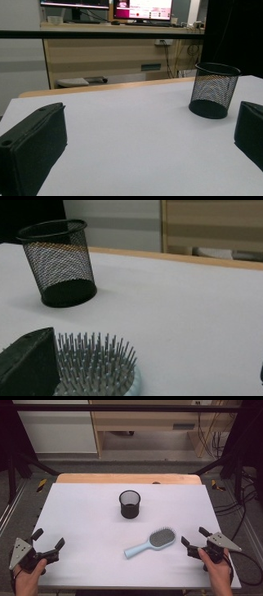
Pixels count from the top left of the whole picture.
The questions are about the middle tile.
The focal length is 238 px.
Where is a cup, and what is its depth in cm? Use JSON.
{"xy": [56, 263], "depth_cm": 29.3}
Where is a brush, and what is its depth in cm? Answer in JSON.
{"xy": [94, 378], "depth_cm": 18.1}
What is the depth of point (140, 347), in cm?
24.2
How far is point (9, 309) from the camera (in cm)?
33.4
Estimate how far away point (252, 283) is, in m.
0.340
